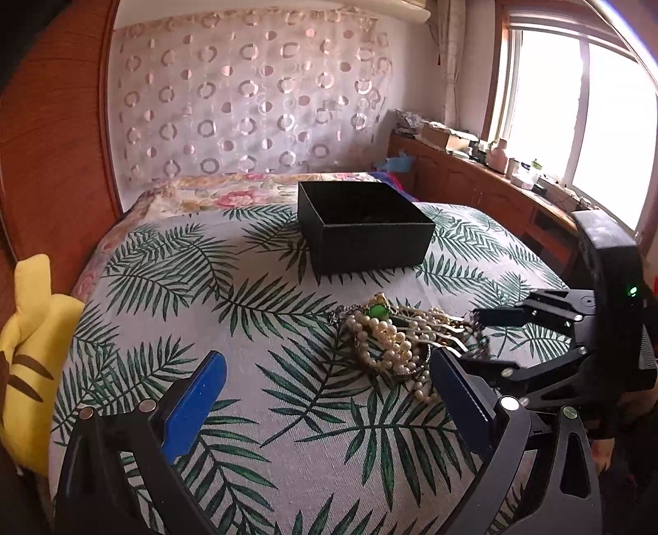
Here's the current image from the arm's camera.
Range to the spot at x=311, y=112 in feet? Format: JSON
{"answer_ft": 5.7}
Range to the spot at x=445, y=450 in feet? Format: JSON
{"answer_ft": 0.4}
Range to the spot at x=266, y=471 in feet? Format: JSON
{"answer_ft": 0.4}
Range to the spot at x=298, y=115 in feet? Format: JSON
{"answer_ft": 5.7}
